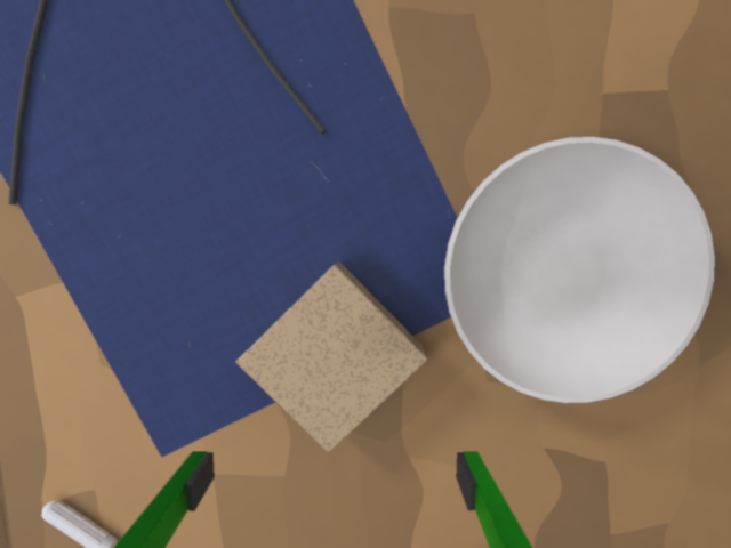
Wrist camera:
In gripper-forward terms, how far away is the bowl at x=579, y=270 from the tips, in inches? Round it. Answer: about 5 in
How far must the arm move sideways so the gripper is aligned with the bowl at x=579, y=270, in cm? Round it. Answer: right by 15 cm
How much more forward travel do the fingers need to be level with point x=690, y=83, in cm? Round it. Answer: about 13 cm
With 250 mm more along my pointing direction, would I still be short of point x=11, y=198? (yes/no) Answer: no
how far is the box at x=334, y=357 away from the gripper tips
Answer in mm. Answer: about 94 mm
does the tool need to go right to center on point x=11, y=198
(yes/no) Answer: no
